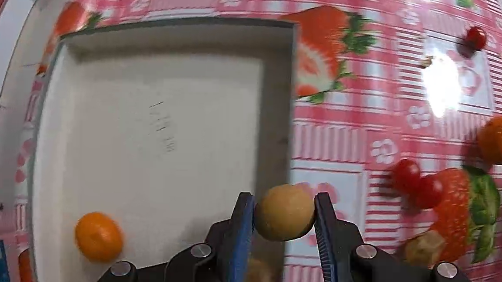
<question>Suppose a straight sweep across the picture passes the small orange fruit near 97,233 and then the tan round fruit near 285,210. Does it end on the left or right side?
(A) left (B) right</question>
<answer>(B) right</answer>
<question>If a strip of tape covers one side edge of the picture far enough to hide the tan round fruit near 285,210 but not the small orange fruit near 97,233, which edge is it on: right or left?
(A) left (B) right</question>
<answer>(B) right</answer>
